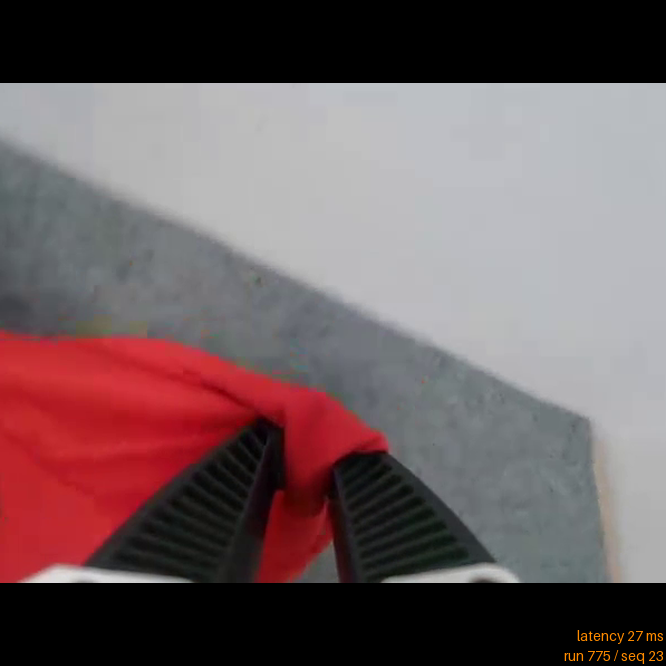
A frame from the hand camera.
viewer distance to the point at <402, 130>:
28.7 centimeters
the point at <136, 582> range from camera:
7.1 centimeters
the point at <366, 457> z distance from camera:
11.6 centimeters
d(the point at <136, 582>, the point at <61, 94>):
28.9 centimeters
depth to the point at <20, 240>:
27.1 centimeters
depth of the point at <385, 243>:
34.9 centimeters
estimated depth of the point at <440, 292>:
37.9 centimeters
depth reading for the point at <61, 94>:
27.6 centimeters
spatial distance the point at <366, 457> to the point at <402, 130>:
22.5 centimeters
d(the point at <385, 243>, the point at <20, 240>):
21.8 centimeters
